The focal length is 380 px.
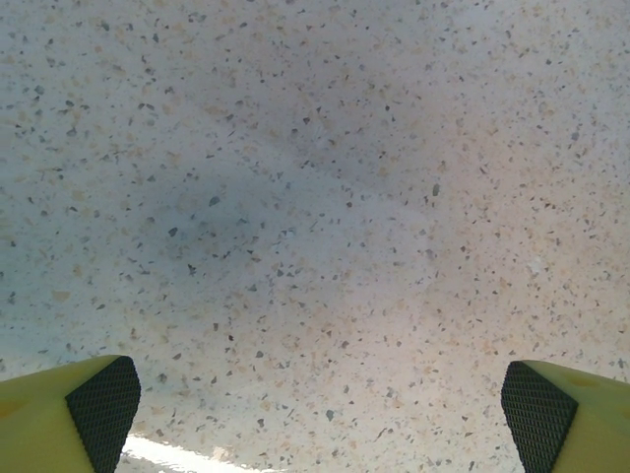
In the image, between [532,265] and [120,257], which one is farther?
[532,265]

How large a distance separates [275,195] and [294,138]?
0.081ft

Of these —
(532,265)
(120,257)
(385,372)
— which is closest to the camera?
(120,257)

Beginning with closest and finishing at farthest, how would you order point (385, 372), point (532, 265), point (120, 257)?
point (120, 257), point (385, 372), point (532, 265)

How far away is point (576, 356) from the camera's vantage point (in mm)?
187

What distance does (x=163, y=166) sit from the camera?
141 mm

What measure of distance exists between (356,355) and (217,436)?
0.204ft

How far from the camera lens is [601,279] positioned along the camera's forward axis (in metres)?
0.193

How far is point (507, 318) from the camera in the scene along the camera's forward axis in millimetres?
178

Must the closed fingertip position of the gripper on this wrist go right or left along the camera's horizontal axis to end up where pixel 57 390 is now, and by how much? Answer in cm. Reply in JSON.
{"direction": "left", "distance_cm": 5.0}

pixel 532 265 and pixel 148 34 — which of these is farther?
pixel 532 265

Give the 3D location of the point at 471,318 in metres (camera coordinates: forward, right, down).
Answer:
(0.173, 0.071, 0.037)

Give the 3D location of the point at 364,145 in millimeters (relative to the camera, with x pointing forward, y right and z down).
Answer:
(162, 21, -38)

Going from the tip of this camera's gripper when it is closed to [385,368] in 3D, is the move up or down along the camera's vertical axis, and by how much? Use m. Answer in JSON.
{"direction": "down", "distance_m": 0.022}

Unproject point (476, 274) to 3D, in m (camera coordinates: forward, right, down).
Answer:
(0.174, 0.074, 0.018)

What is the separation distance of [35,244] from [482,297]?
180 millimetres

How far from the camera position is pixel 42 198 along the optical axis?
131 millimetres

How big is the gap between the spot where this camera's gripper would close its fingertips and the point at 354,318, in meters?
0.067

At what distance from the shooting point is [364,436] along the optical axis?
15.8 centimetres

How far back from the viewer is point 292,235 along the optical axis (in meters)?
0.153

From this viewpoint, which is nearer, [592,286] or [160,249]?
[160,249]

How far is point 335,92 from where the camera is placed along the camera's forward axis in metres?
0.159

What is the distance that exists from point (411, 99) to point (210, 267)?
11.2cm

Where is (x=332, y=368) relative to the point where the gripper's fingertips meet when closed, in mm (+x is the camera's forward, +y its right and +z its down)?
(63, 6, 19)

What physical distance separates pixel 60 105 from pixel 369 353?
0.490 ft

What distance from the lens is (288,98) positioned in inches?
6.07

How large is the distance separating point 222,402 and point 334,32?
0.510 ft
